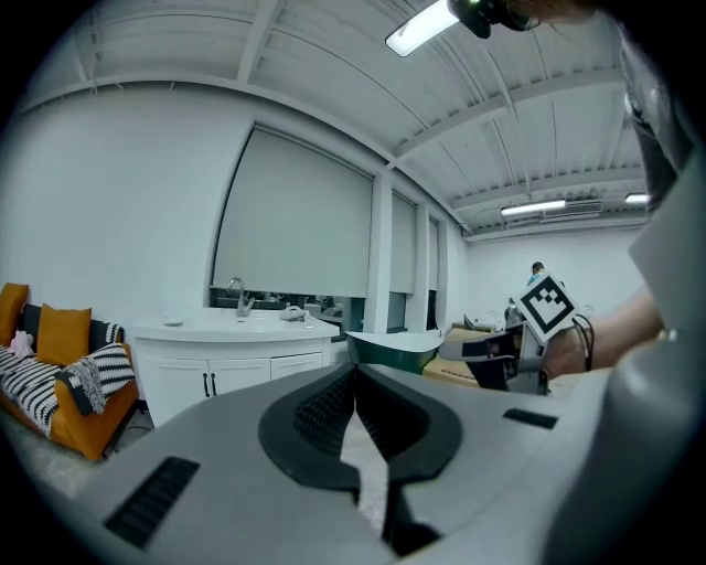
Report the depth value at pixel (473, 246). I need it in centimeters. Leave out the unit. 389.9
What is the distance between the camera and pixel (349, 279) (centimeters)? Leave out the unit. 186.6
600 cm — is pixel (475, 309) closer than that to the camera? Yes
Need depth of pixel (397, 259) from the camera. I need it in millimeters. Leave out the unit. 2405
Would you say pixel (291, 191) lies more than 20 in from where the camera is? Yes
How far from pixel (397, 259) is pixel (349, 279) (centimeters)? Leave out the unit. 93.8
